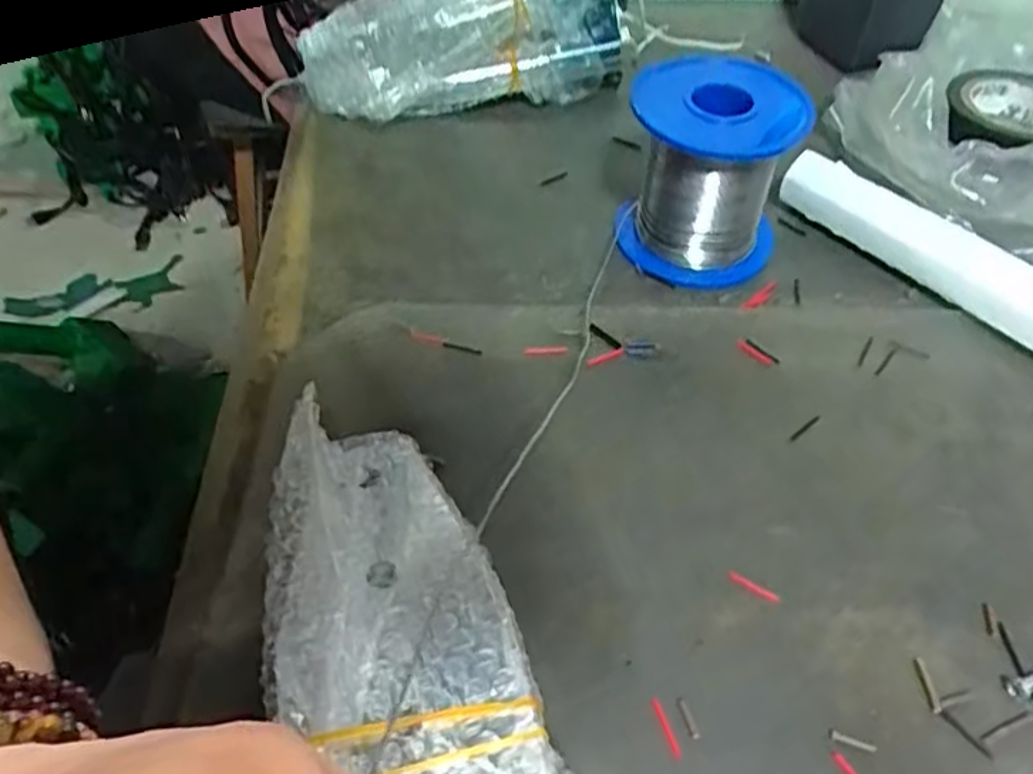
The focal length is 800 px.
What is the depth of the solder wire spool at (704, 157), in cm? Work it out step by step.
Edges: (716, 55), (716, 288)
True size ≈ 9.3 cm
Size in the image = 288 - 55 = 233 px
Distance from the camera = focal length · true size / size in the image = 800 · 9.3 / 233 = 31.9 cm
